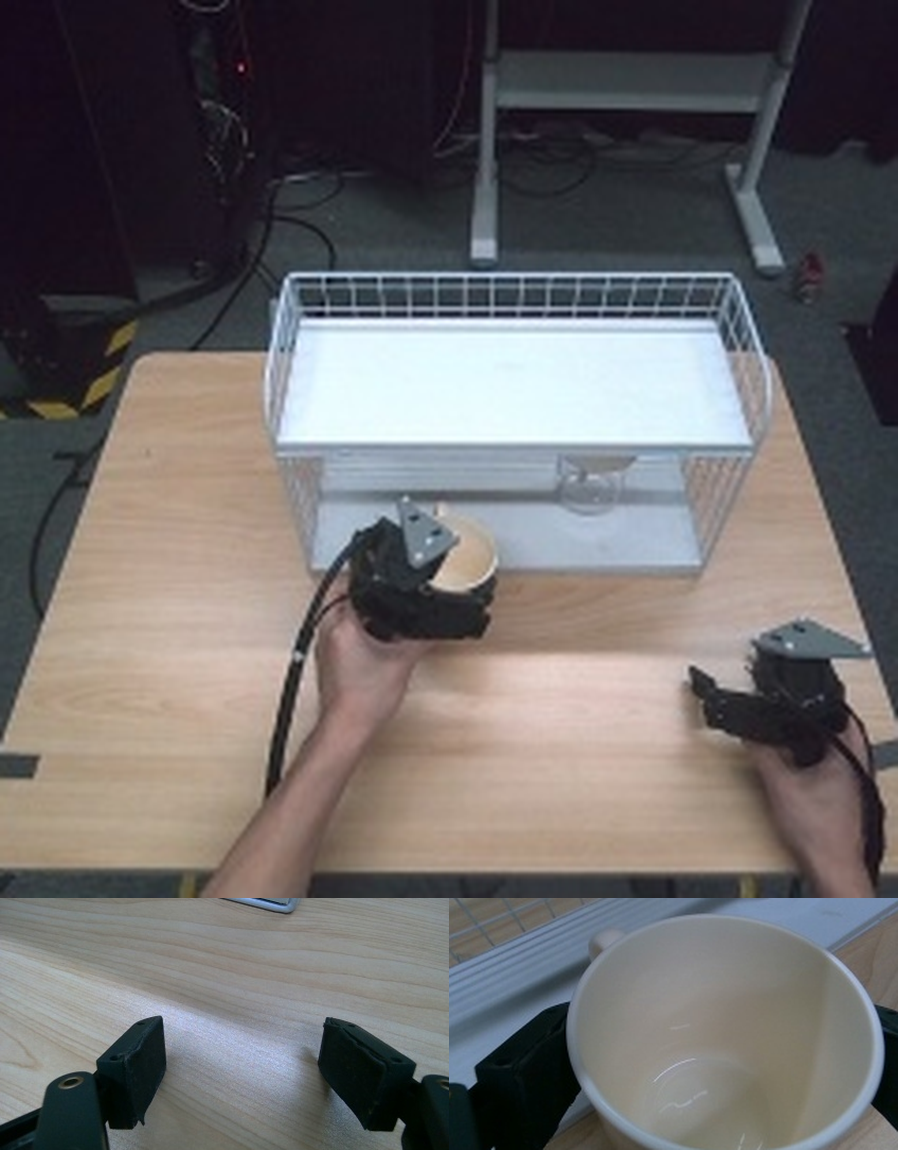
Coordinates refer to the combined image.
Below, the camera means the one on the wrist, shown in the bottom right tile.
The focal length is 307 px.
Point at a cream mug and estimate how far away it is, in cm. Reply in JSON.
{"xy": [723, 1040], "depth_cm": 13.9}
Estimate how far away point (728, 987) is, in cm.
11.9
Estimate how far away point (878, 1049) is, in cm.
7.1
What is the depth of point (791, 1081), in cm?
10.9
